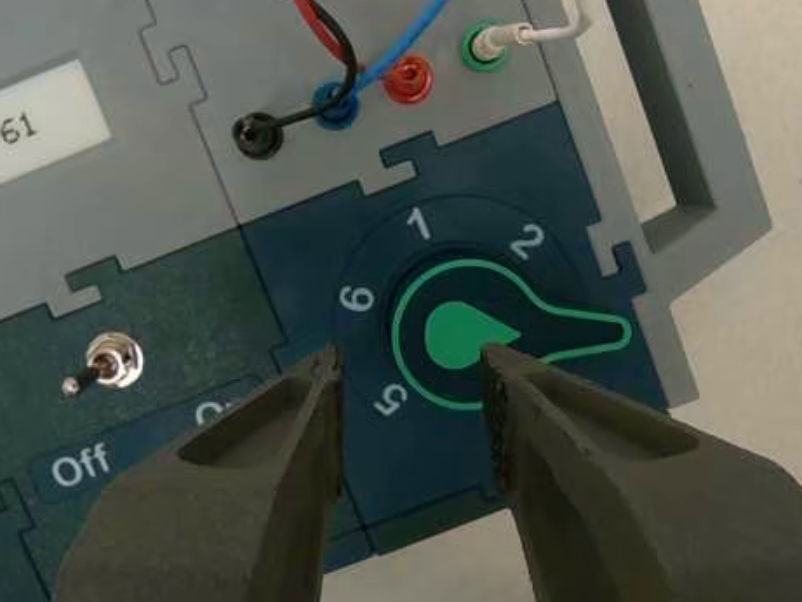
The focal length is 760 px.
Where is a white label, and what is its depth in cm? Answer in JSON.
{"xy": [9, 134], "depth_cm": 21.7}
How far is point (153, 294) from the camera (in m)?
0.221
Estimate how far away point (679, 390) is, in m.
0.225
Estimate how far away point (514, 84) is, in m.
0.215
